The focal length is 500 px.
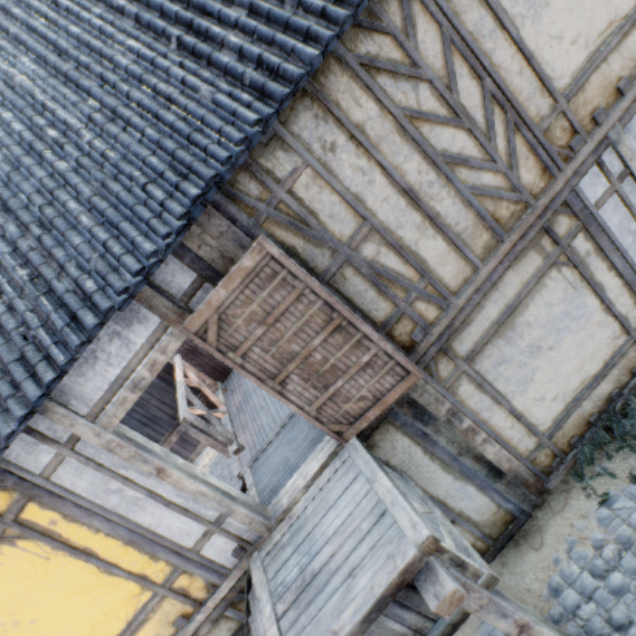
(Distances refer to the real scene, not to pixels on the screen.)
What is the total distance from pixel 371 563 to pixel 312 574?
77 centimetres

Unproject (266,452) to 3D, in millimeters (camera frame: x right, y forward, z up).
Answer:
(-750, 7089, -1972)

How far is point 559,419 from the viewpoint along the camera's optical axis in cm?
637

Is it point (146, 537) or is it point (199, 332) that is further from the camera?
point (146, 537)

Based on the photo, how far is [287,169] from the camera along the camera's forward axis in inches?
187

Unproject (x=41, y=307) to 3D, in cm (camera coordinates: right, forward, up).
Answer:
(-234, 425, 7)

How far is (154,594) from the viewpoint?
5307mm

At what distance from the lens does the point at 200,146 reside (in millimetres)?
4092

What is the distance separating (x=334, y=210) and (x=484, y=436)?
3404mm

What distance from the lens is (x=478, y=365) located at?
5.84 m

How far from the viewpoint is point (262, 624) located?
15.0 feet

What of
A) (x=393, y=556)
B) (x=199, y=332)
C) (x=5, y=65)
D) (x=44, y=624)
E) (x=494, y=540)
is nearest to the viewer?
(x=393, y=556)

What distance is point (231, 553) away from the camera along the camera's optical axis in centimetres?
547

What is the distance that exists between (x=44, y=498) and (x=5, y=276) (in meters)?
2.14

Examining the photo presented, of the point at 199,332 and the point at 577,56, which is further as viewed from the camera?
the point at 577,56

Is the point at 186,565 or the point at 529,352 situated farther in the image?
the point at 529,352

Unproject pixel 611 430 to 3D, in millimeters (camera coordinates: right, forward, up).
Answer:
(3940, 6504, -1528)

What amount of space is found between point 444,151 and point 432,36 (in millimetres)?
1019

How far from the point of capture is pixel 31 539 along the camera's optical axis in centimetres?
483

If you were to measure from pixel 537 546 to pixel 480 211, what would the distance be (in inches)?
171

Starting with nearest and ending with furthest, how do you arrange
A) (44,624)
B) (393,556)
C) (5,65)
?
(393,556) < (44,624) < (5,65)

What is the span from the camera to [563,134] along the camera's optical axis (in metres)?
5.46

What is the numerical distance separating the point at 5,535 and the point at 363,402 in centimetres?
378
